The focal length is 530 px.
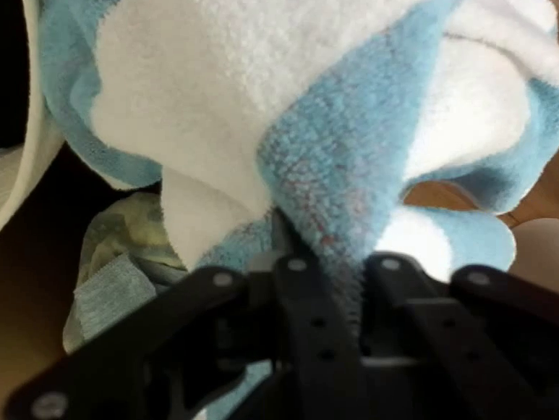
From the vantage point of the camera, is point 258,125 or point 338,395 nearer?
point 338,395

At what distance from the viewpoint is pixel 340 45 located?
140 mm

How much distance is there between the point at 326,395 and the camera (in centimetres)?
8.0

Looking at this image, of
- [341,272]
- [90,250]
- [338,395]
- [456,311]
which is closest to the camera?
[338,395]

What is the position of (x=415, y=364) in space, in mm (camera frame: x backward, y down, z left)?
(-102, 28, -25)

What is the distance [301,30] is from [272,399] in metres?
0.09

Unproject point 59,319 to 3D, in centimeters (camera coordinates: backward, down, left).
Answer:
(-52.0, 11.1, 22.3)

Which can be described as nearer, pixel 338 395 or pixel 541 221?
pixel 338 395

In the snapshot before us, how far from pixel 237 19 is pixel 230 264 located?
7.4cm

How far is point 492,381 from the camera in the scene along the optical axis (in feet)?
0.28

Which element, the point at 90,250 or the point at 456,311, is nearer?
the point at 456,311

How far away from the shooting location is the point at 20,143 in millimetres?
469

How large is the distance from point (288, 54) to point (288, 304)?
6.9cm

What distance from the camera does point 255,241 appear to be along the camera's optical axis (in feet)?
0.53

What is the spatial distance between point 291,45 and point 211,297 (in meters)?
0.07

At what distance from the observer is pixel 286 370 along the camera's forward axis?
0.301 ft

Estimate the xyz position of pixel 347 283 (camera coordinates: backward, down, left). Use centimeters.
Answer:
(-13.8, 1.9, -1.7)

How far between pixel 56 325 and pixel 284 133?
1.502 ft

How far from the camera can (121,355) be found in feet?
0.31

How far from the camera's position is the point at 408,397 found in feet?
0.30

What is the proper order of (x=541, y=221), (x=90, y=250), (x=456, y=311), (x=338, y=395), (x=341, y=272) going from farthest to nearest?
(x=541, y=221)
(x=90, y=250)
(x=341, y=272)
(x=456, y=311)
(x=338, y=395)

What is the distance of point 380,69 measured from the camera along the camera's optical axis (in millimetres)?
141
